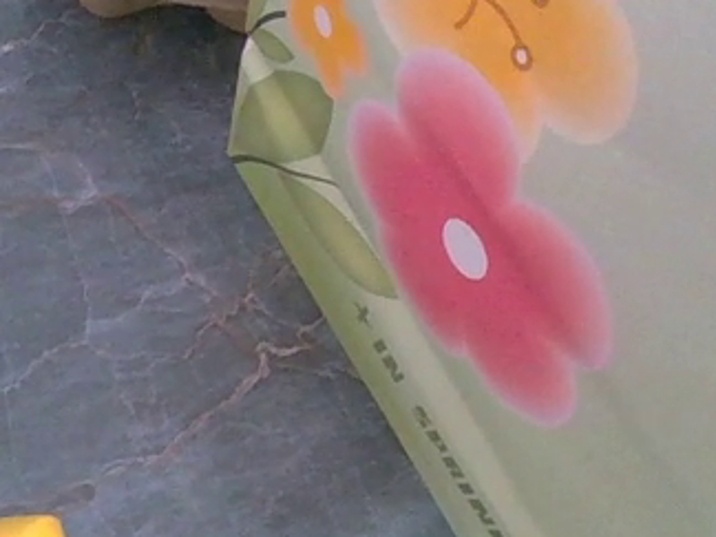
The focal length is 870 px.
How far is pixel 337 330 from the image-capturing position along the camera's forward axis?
0.239 meters

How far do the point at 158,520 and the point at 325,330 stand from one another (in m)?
0.066

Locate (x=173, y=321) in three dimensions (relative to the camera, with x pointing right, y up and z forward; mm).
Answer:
(-49, -14, 236)

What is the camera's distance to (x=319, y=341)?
0.798 ft

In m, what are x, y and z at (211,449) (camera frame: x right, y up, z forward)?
(-0.037, -0.046, 0.226)

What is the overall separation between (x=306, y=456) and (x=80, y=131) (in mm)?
112

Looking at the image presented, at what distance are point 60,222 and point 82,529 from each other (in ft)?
0.266

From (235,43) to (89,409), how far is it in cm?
12.2

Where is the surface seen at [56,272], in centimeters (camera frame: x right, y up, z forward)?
(-7.9, -0.1, 23.4)

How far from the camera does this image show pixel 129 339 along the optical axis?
0.232 m

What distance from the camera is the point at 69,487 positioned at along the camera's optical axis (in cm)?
21.5

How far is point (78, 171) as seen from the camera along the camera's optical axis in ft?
0.809

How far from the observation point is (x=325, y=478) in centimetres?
22.9

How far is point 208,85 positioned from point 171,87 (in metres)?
0.011

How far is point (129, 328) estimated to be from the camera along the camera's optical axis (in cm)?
23.3

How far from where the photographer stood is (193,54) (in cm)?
27.0

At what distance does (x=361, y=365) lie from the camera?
0.232 m
